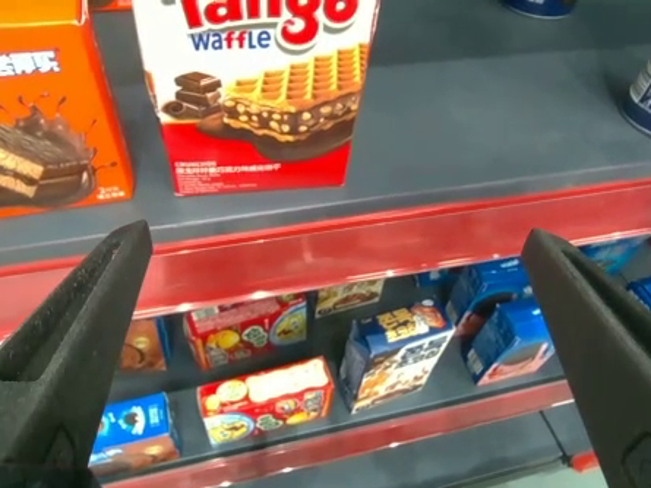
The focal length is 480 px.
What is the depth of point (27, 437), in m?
0.072
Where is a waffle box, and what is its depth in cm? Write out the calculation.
Location: (255, 63)
Opposite edges: (151, 97), (360, 97)
Apparent span = 360 - 151 = 209 px
Actual span ~ 9.5 cm
Depth = focal length * actual span / apparent span = 480 * 9.5 / 209 = 21.8 cm
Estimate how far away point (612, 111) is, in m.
0.346
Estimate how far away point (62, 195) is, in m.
0.238
